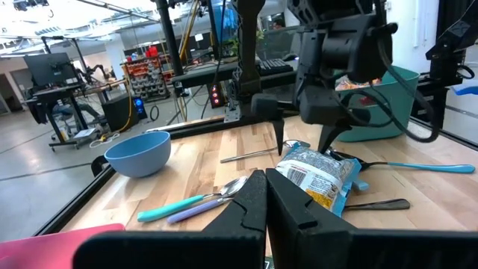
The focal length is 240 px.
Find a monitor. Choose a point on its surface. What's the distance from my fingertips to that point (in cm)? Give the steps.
Where the fingertips would meet: pixel (263, 179), depth ≈ 11.0 cm
Monitor: pixel (52, 69), depth ≈ 305.8 cm
Forward = object depth − fingertip depth = 305.8 − 11.0 = 294.8 cm
Right of the fingertips ≈ -242.1 cm
Down from the fingertips ≈ -87.5 cm
Straight-line distance = √(forward² + right² + down²) = √(294.8² + (-242.1)² + (-87.5)²) = 391.4 cm
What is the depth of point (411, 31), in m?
3.02
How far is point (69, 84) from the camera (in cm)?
325.6
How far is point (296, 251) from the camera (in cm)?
6.2
